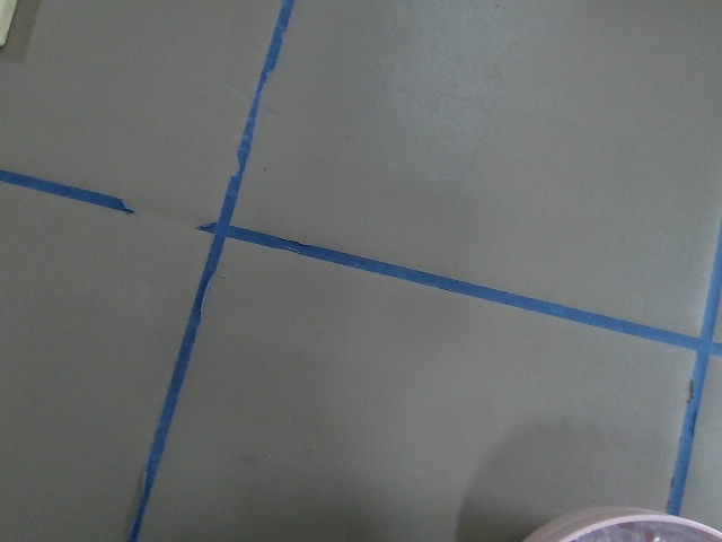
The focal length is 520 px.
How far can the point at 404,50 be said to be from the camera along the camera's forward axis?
0.445 meters

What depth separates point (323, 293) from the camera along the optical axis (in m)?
0.424

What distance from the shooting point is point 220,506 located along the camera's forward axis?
40.7 centimetres

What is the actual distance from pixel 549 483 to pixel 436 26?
1.274 feet

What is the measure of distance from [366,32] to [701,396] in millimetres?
408

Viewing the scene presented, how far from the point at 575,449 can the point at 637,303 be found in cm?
12.9

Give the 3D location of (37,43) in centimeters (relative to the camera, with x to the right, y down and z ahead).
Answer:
(-27.7, -19.3, 44.3)

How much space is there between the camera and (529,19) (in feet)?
1.471

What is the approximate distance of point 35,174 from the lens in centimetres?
43.1

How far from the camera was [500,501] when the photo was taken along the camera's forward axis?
0.410m

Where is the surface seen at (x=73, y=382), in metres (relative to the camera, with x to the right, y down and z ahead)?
(-0.230, 0.090, 0.415)

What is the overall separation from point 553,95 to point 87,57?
0.397m

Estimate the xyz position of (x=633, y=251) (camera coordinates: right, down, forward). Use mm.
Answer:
(223, -15, 430)

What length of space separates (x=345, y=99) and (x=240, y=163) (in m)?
0.103

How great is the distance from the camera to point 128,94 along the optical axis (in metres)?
0.439

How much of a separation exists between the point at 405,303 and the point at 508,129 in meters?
0.170

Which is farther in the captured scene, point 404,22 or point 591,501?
point 404,22

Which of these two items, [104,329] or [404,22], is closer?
[104,329]

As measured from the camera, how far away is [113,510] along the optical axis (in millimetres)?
406

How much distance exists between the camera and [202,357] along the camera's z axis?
1.372ft

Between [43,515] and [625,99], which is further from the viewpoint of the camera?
[625,99]
